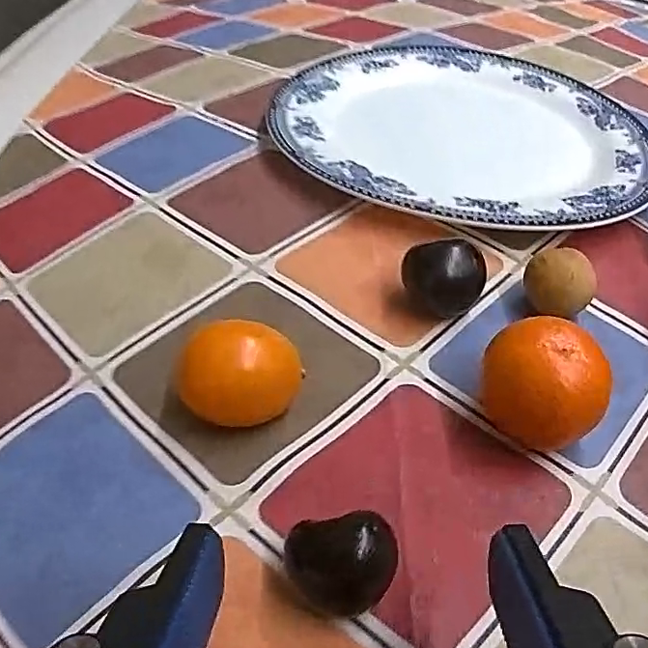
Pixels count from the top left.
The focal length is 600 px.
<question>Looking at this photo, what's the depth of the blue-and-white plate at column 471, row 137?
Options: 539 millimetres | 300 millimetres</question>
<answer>300 millimetres</answer>
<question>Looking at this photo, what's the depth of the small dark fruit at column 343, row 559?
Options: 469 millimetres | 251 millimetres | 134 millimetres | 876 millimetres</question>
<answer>134 millimetres</answer>
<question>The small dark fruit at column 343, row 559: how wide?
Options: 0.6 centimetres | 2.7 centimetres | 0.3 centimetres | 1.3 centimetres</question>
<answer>2.7 centimetres</answer>
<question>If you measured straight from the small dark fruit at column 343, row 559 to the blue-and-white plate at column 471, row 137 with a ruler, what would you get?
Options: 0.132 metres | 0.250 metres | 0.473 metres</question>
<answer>0.250 metres</answer>
